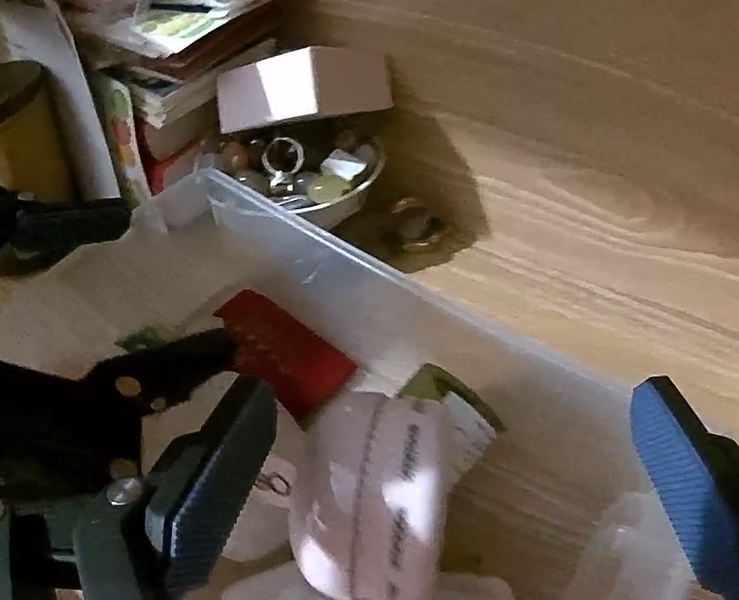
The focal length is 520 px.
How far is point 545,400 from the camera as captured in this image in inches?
9.49

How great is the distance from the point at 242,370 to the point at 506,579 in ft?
0.476

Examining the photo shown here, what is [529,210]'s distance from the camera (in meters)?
0.295

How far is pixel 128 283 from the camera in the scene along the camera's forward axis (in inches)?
11.56

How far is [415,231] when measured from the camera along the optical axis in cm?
31.2

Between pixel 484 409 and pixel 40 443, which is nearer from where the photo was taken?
pixel 40 443

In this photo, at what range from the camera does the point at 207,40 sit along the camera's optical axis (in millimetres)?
243

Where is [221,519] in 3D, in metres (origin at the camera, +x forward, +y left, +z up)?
(0.089, 0.028, -0.041)

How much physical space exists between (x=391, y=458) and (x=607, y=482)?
14.3 cm

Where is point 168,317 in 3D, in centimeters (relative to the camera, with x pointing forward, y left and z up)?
(27.7, 11.2, -1.1)

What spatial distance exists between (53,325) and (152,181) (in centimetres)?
10.4

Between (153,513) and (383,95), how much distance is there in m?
0.259

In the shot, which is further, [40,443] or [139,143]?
[139,143]

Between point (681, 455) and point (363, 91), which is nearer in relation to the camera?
point (681, 455)

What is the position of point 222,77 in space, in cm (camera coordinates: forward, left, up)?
(26.1, 8.4, 11.8)

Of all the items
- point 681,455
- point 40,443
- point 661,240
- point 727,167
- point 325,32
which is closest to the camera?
point 681,455

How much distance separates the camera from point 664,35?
190 mm

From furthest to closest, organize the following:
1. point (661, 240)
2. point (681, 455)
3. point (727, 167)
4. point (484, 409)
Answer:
point (661, 240) → point (727, 167) → point (484, 409) → point (681, 455)

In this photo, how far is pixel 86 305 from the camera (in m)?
0.281

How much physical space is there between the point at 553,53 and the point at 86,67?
25.7 centimetres

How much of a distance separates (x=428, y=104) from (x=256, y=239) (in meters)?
0.123

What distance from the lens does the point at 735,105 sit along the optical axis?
7.51 inches

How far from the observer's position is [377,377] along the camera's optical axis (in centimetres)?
25.3
